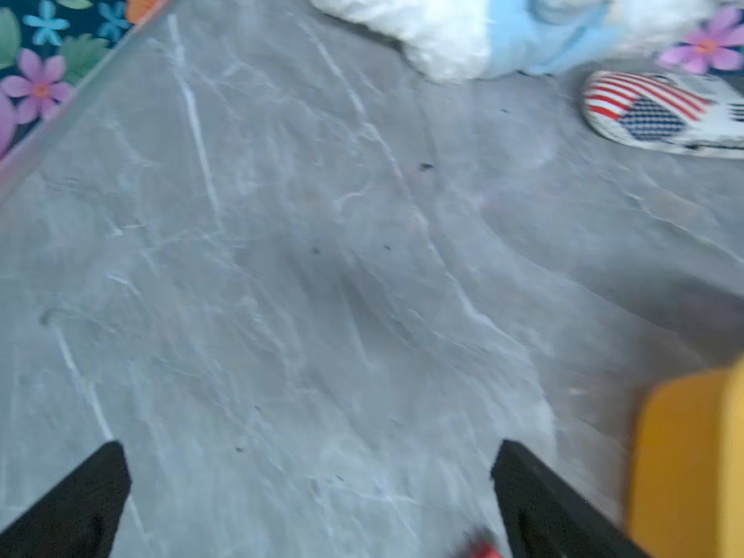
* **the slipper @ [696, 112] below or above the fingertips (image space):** above
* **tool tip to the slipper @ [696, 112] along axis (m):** 0.220
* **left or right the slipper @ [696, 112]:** right
